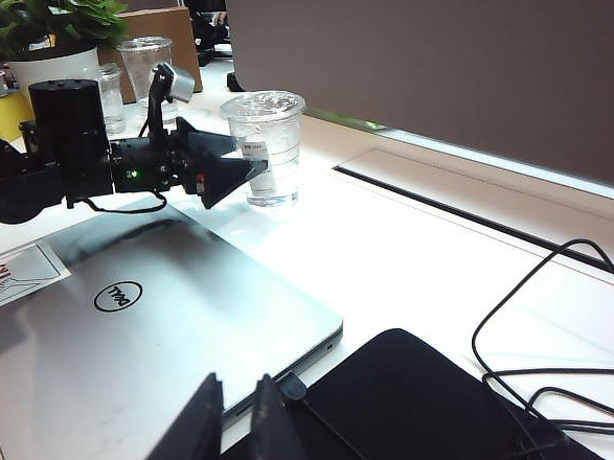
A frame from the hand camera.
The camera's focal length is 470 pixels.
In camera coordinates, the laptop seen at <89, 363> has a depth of 34.6 centimetres.
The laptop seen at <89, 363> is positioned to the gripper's left.
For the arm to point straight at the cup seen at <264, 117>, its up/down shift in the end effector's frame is 10.0 centimetres down.
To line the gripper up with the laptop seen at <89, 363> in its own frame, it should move 13.6 centimetres left and 19.5 centimetres down.
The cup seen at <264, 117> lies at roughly 50.2 centimetres from the camera.
